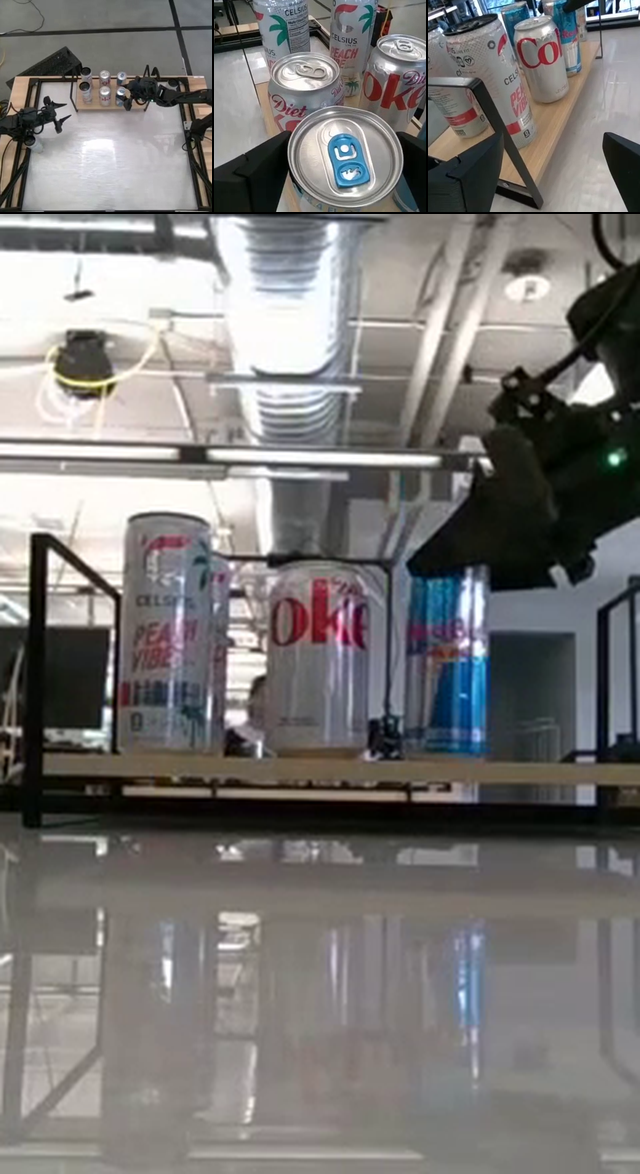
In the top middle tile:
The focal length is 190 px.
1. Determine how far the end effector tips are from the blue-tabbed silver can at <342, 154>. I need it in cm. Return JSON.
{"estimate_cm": 2.4}
